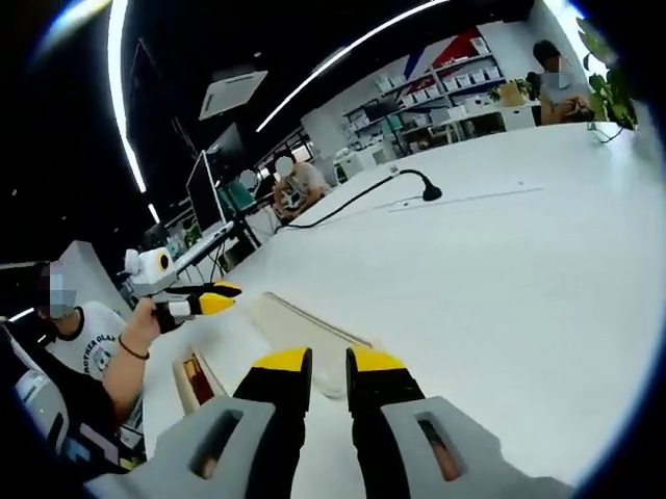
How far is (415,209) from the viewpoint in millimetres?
351

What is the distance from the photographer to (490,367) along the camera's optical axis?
9.4cm

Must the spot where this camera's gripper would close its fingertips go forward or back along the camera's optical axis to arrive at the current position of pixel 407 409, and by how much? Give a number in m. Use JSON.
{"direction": "back", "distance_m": 0.077}

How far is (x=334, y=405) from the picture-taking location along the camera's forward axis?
128 millimetres

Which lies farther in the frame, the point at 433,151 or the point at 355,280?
the point at 433,151

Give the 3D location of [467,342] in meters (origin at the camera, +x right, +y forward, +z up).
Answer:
(0.095, 0.120, -0.064)

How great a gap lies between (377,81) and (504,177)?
4.876 meters

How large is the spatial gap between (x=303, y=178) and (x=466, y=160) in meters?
1.762

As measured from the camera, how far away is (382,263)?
0.862 feet

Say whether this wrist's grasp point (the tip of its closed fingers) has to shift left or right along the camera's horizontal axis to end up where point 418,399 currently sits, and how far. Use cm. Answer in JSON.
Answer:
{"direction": "right", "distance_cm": 1.9}

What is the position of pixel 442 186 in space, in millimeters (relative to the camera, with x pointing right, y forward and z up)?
(220, 378, 123)

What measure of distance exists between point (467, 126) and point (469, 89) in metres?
1.170

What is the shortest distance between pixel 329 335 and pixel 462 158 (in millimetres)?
561

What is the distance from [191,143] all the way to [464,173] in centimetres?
88.1

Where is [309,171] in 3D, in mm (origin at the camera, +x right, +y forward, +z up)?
(-199, 2029, 762)

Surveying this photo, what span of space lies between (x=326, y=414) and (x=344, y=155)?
11.147ft

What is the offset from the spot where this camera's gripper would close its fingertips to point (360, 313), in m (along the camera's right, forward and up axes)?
(0.018, 0.079, -0.007)

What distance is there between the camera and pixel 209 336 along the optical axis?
0.309 metres

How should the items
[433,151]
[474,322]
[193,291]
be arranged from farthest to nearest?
[433,151] → [193,291] → [474,322]

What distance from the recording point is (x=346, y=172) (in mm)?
3075

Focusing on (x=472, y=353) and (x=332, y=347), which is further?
(x=332, y=347)

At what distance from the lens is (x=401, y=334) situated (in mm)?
159

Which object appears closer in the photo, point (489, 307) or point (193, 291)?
point (489, 307)

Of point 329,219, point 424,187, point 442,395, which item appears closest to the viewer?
point 442,395

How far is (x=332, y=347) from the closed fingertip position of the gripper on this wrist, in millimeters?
65

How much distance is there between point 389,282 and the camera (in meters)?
0.225

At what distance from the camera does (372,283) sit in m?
0.240
